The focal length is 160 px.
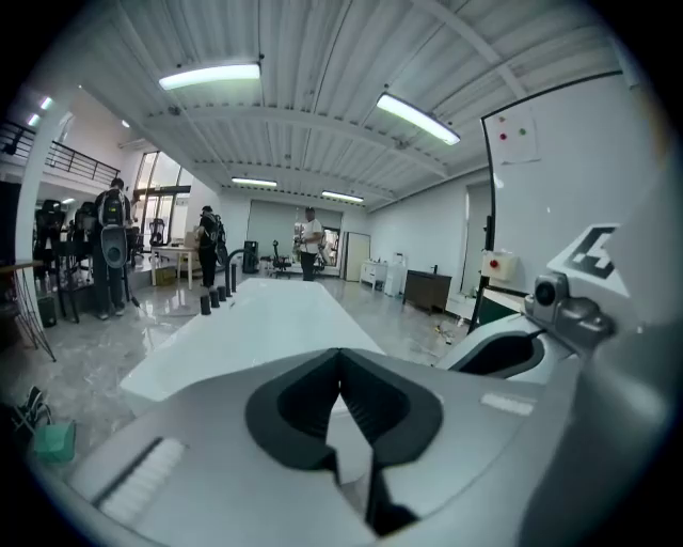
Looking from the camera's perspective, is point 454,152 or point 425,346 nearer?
point 425,346

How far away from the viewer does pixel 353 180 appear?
365.8 centimetres

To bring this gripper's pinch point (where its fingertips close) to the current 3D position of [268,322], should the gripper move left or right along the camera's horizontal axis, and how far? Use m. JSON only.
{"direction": "left", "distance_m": 0.328}

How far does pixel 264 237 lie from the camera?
4459 mm

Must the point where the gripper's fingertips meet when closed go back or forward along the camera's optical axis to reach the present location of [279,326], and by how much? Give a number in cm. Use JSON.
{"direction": "forward", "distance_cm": 53.3}

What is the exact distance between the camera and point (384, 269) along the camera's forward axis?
170.13 inches

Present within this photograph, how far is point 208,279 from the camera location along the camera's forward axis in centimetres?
248.1

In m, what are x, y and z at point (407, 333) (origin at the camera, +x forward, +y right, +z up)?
(1.871, 0.835, -0.747)

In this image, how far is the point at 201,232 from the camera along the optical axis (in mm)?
2292

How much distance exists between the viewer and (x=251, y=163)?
3.054 metres

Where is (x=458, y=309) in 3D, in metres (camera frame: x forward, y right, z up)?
(2.414, 2.052, -0.609)

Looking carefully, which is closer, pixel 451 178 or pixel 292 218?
pixel 451 178

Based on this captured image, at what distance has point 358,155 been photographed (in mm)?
2617

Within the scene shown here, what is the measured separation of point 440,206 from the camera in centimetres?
291.4

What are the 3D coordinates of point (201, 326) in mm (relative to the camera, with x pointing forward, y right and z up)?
(495, -540, -202)

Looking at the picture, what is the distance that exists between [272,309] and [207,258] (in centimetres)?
259.9

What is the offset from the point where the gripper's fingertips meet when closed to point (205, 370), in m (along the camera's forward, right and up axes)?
(0.202, -0.362, -0.199)

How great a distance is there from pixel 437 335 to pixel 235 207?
5678 millimetres

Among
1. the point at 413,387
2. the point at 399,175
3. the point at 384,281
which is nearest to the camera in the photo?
the point at 413,387

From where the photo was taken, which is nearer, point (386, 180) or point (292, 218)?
point (386, 180)

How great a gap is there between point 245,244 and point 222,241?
183.5 centimetres

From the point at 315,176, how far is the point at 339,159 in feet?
2.952

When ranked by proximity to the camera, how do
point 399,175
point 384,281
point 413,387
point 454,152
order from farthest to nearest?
point 384,281
point 399,175
point 454,152
point 413,387

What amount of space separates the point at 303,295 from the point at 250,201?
4.532 metres

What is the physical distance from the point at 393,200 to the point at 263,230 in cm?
378.6

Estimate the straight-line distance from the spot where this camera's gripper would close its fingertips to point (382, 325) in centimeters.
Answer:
215.4

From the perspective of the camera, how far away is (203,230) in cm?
229.4
